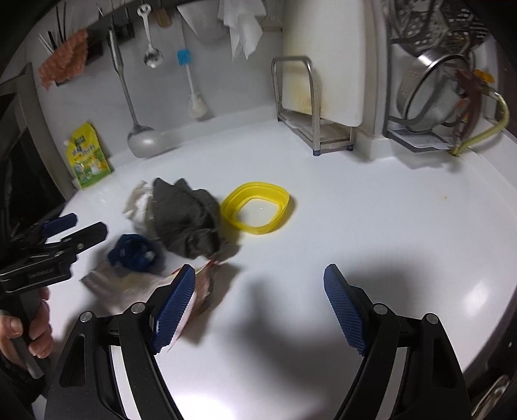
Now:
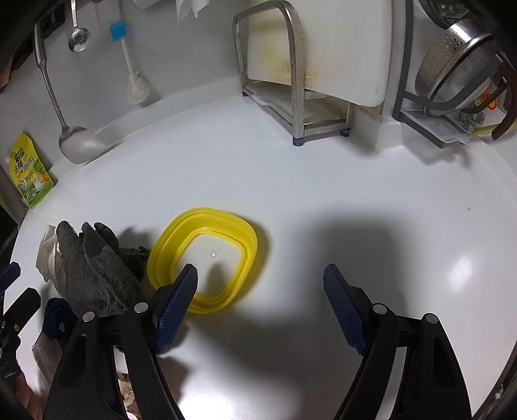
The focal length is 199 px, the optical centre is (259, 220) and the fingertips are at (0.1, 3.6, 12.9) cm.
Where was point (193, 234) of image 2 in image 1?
[248, 198]
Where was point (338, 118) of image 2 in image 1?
[344, 138]
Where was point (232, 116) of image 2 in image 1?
[270, 135]
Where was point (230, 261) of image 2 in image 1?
[271, 211]
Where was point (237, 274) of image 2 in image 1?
[274, 218]
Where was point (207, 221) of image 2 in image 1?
[258, 191]
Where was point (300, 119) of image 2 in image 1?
[317, 137]
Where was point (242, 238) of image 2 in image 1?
[280, 199]
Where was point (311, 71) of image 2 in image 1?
[323, 105]
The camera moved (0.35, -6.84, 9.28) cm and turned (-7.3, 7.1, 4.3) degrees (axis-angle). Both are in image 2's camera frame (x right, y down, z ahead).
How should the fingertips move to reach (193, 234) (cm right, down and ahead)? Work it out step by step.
In image 1: (248, 198)
Lens distortion: small
Without the rotation = (248, 198) rotated by (7.3, -7.1, -4.3) degrees = (220, 173)
Disparity in y = 173 − 234 = -61 px
Pixels from centre = 173 − 220 = -47 px
Depth = (focal length × move down − pixels from centre × move ahead) / disparity = (199 × (-6.84) − (-47) × 9.28) / (-61) = (-1361.16 − (-436.16)) / (-61) = -925 / (-61) = 15.2 cm
Right of the camera ≈ -5.2 cm
Down from the camera ≈ 1.1 cm
From the fingertips = (right, down, depth) − fingertips = (-5.2, 1.1, 15.2) − (0.1, 3.6, 12.9) = (-5.3, -2.5, 2.3) cm
Would closing now pinch that exact spot? no
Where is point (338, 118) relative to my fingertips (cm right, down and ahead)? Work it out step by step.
In image 1: (344, 138)
Lens distortion: too large to triangulate
Estimated depth ≈ 20.6 cm
Right of the camera ≈ 9.6 cm
Down from the camera ≈ -12.4 cm
From the fingertips = (right, down, depth) − fingertips = (9.6, -12.4, 20.6) − (0.1, 3.6, 12.9) = (9.5, -16.0, 7.7) cm
Would closing now pinch that exact spot? no
